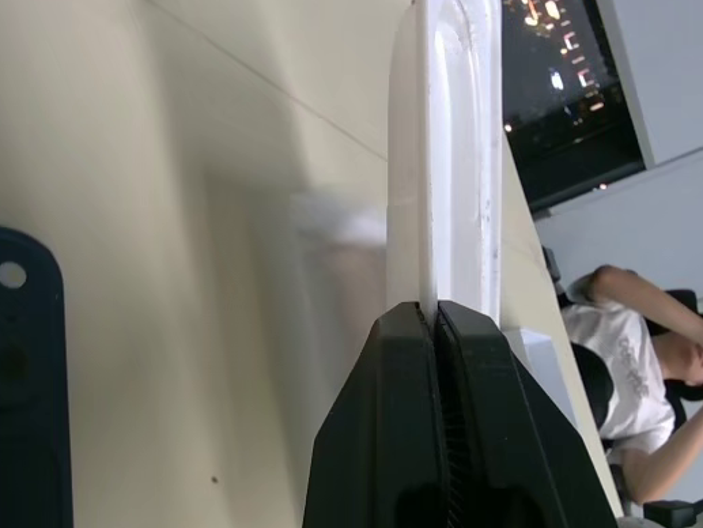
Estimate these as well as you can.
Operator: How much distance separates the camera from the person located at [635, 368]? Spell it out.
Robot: ninety-four centimetres
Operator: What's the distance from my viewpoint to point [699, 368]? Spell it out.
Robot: ninety-four centimetres
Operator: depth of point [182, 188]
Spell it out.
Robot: nineteen centimetres
